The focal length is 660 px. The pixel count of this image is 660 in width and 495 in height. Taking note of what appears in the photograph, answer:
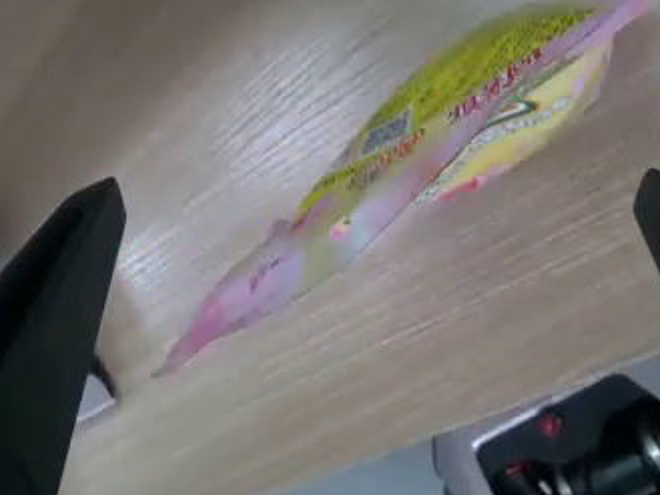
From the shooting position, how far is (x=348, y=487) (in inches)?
55.47

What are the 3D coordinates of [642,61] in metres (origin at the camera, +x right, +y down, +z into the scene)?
(0.143, -0.085, 0.296)

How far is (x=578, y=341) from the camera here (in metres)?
0.347

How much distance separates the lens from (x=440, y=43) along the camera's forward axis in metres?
0.337

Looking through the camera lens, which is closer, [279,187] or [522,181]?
[522,181]

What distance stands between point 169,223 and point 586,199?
0.272 m

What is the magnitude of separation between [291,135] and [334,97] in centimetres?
3.7

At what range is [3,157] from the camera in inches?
20.38

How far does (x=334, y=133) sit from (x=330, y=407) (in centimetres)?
18.1

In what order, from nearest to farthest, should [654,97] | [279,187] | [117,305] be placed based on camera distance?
1. [654,97]
2. [279,187]
3. [117,305]

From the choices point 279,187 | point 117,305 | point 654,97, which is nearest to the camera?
point 654,97

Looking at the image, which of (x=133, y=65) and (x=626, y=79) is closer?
(x=626, y=79)

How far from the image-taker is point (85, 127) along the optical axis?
0.466 m

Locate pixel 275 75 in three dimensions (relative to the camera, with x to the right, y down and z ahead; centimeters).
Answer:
(-3.2, -10.2, 38.5)

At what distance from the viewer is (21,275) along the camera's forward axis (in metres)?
0.094

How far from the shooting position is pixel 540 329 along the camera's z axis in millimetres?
355

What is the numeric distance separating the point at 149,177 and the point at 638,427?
0.806m

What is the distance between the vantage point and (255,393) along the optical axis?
0.462 meters

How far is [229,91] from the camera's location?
40.2 cm

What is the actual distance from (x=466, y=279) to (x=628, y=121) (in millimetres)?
117

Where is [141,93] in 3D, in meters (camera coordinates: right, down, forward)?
(-0.126, -0.104, 0.434)

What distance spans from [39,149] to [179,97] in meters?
0.149

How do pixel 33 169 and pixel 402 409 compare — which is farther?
pixel 33 169
